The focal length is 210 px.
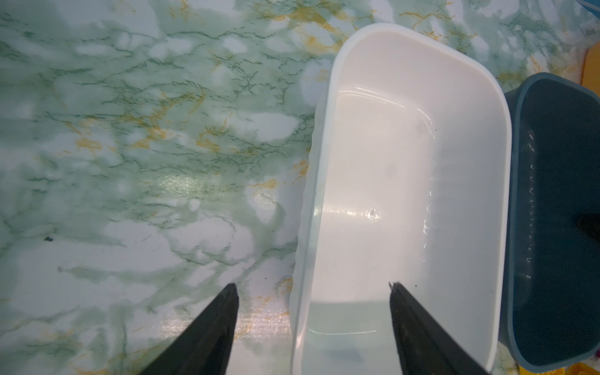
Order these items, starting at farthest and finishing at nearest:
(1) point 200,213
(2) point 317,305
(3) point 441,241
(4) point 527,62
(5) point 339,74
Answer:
(4) point 527,62 > (3) point 441,241 > (2) point 317,305 > (1) point 200,213 > (5) point 339,74

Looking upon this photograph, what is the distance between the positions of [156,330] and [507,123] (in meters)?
0.304

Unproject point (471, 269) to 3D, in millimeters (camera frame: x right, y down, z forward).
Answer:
(134, 75, 178)

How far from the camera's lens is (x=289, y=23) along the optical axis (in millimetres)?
184

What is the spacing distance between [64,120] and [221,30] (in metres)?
0.120

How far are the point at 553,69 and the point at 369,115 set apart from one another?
0.331 meters

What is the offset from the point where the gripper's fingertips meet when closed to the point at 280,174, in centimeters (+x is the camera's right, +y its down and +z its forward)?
(-2.6, -5.1, 8.5)

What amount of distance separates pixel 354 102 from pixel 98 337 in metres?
0.250

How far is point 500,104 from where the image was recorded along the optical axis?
170mm

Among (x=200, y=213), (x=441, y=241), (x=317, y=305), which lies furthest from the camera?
(x=441, y=241)

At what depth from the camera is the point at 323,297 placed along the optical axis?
18.5 centimetres

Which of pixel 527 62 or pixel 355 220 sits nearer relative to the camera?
pixel 355 220

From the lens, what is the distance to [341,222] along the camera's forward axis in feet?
0.630

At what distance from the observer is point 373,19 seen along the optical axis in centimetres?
21.1

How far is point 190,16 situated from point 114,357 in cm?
23.2

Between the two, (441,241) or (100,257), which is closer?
(100,257)

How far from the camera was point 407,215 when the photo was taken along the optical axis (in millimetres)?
214

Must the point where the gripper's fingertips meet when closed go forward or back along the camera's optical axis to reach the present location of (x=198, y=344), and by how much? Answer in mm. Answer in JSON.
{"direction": "back", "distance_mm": 30}

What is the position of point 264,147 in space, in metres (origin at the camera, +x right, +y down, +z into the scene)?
(-0.040, -0.021, 0.176)

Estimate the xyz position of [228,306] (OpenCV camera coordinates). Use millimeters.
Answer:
(-34, 50, 85)

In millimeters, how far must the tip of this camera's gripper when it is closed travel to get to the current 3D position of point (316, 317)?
110

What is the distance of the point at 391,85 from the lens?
0.194 meters

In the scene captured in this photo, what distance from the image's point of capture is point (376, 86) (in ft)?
0.642

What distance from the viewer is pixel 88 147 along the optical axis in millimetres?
140

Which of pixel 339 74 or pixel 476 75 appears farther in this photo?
pixel 476 75

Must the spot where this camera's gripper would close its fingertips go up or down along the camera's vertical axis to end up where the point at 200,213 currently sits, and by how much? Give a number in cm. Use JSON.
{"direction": "up", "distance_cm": 2.3}

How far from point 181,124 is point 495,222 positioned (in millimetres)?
254
